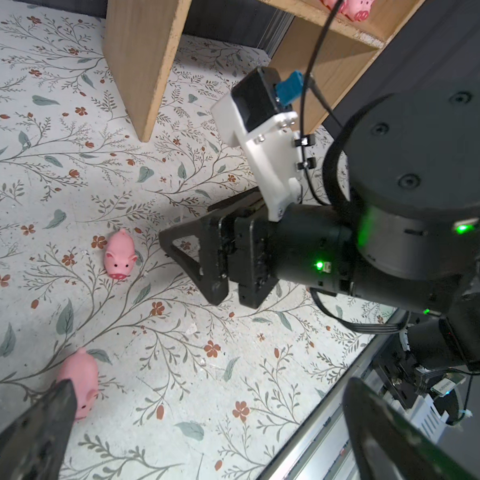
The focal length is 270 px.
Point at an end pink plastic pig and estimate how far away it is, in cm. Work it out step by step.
Position in the image: (79, 365)
Edge pixels: (69, 356), (92, 405)
Size in pixels = √((92 − 69)² + (405 − 356)²) = 54 px
Real size ≈ 4.1 cm
Depth = focal length × real size ÷ size in pixels = 270 × 4.1 ÷ 54 = 20.5 cm
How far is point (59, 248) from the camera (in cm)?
28.2
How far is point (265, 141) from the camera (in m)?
0.19
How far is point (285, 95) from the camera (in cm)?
17.8
